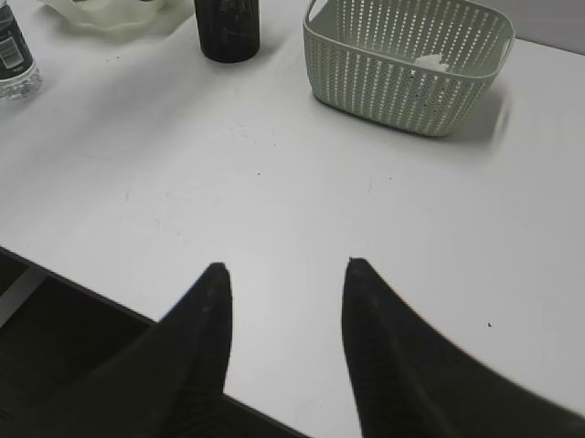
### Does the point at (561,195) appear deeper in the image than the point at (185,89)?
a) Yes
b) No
b

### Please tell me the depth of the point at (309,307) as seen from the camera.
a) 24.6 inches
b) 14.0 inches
b

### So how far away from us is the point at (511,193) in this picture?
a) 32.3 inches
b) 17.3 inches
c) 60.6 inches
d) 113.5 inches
b

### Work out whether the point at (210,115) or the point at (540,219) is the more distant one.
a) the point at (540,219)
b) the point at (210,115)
b

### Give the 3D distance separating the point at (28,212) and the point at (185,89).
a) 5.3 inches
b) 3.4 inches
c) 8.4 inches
c

